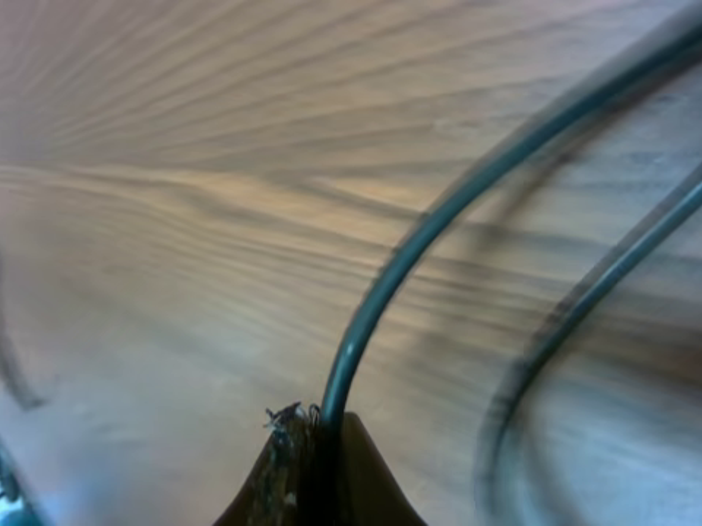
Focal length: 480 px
Query: Check whether the distance from the camera to the spot at pixel 92,347 exceeds 40 centimetres. Return a boolean.
Result: False
Query: What's the depth to the spot at pixel 13,126 (cm)? Answer in a sentence.
Result: It's about 30.8 centimetres away.
Query: Along the viewing direction, how far away is the spot at pixel 509,347 (cm)? Answer in a sentence.
Result: That's 10.4 centimetres.
Query: Next: depth of the spot at pixel 18,396 minus depth of the spot at pixel 104,342. Answer in cm. Answer in a sentence.
Result: It's 20.7 centimetres farther away.
Query: Please tell me the depth of the spot at pixel 275,192 as seen from the camera. Answer in cm. Tell me briefly.
Result: Approximately 14.5 centimetres.
Query: I'd like to know the distance between the spot at pixel 509,347 and the spot at pixel 369,62. Answer in cm. Tell me briefly.
Result: Best guess: 7.3 centimetres.
